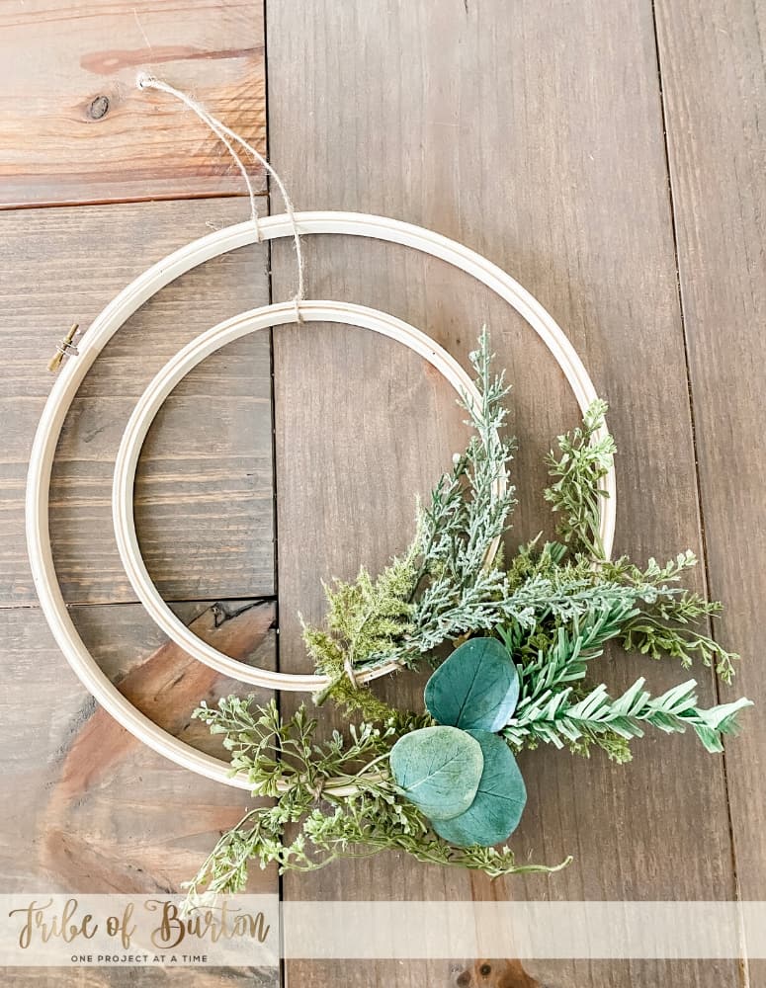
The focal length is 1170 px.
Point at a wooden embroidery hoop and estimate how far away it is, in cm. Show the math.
Position in the image: (125, 311)
Opposite edges: (42, 608), (449, 240)
Apparent span = sqrt((449 - 42)**2 + (608 - 240)**2) = 549 px
Actual span ~ 28.0 cm
Distance from the camera = focal length * actual span / apparent span = 1170 * 28.0 / 549 = 59.7 cm
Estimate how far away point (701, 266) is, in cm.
63.1
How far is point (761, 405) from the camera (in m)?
0.62
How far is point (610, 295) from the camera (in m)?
0.62
